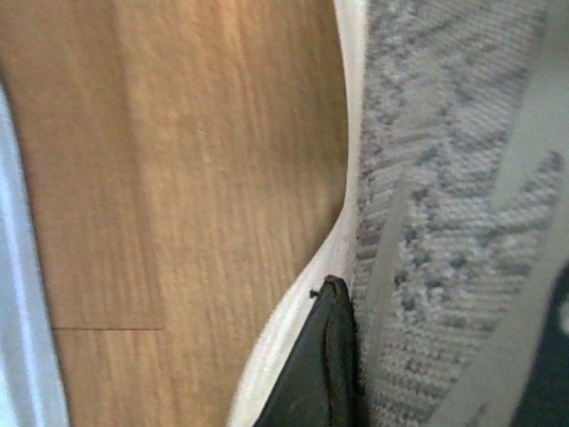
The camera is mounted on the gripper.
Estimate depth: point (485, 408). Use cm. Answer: 6.3 cm.
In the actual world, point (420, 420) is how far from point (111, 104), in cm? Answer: 15.0 cm.
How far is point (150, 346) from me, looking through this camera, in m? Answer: 0.202 m.
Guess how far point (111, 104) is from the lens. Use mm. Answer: 186 mm.
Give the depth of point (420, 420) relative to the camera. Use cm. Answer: 6.8 cm.
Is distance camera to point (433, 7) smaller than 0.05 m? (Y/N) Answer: N.
